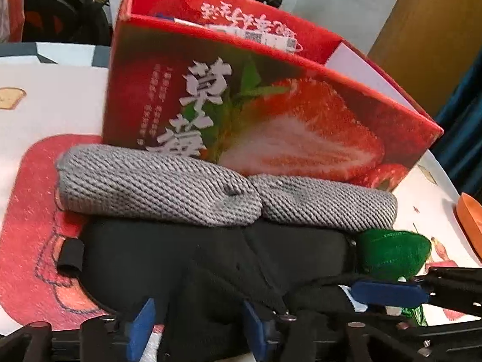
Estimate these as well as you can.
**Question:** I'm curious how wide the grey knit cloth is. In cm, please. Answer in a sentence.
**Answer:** The span of the grey knit cloth from edge to edge is 4.5 cm.

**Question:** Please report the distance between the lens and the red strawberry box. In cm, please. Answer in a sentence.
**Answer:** The distance between the camera and the red strawberry box comes out to 20.7 cm.

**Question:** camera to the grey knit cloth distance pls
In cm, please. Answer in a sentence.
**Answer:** Along the camera's viewing axis, the grey knit cloth is 19.7 cm out.

